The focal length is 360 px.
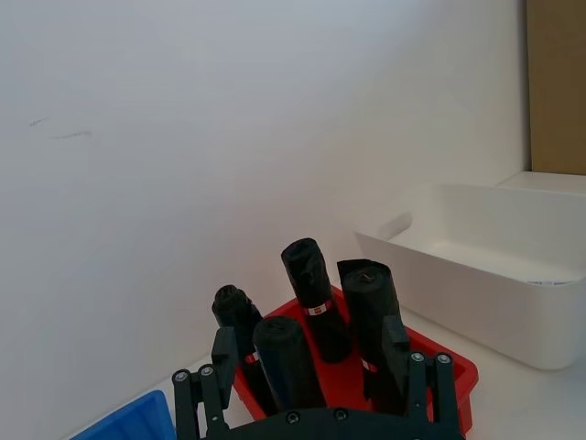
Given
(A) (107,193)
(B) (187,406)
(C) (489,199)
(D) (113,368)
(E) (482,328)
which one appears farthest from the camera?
(C) (489,199)

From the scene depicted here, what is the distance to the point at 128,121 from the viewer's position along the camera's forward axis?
0.439m

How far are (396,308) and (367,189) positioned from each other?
342 mm

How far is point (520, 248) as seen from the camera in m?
0.523

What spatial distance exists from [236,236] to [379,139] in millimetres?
300

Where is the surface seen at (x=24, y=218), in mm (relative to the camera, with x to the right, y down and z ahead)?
(-306, 5, 404)

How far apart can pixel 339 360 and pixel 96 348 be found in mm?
314

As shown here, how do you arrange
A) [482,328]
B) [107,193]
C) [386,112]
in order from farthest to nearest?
[386,112] > [107,193] > [482,328]

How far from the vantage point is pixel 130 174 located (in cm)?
45.0

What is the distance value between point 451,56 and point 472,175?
0.248 meters

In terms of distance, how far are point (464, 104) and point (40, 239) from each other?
2.447 feet

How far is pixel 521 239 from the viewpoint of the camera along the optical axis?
0.517 meters

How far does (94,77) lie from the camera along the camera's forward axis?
16.31 inches

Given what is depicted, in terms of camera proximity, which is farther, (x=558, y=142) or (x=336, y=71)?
(x=558, y=142)

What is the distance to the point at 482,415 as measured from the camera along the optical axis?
0.343m

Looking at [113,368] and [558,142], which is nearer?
[113,368]

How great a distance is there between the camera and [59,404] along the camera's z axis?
45.6 centimetres

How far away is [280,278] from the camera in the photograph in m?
0.585

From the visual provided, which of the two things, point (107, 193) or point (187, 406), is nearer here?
point (187, 406)

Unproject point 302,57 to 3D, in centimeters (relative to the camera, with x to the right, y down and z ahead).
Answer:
(1.1, -23.3, 53.2)

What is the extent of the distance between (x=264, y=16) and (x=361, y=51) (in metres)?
0.172

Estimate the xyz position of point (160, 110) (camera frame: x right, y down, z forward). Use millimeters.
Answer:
(-169, -131, 454)

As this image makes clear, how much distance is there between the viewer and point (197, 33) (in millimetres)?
458
